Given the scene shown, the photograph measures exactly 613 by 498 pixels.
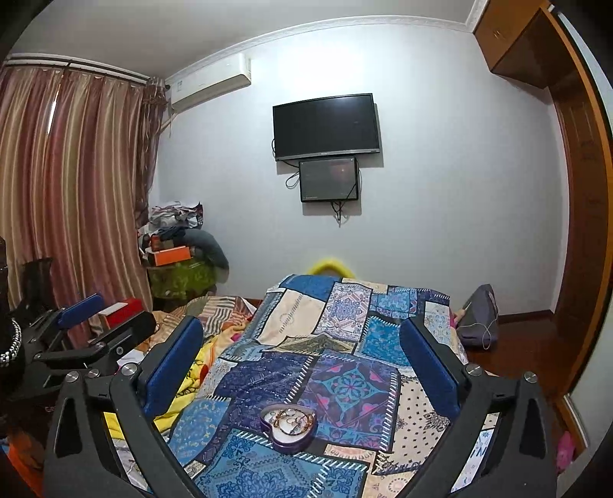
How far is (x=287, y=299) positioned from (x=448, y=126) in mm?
1553

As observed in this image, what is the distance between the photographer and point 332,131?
1.432 meters

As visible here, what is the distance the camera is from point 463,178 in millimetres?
1284

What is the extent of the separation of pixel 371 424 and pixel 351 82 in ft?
6.200

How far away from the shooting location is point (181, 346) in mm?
93

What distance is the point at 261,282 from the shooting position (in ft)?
6.341

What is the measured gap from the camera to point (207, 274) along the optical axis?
189.6cm

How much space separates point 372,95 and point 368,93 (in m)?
0.031

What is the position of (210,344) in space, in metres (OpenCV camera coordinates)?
(-0.313, 0.326, 0.760)

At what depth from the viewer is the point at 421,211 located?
143.7 centimetres

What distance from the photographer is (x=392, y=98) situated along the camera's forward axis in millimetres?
1311

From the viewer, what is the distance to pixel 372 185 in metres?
1.506

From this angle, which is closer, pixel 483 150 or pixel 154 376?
pixel 154 376

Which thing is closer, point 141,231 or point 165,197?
point 141,231

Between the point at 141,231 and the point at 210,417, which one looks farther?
the point at 141,231

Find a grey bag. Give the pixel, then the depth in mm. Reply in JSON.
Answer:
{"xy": [478, 318], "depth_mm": 1185}

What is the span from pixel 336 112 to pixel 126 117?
1.941m

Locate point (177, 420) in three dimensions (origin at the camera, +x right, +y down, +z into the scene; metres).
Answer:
(-0.306, 0.419, 0.427)
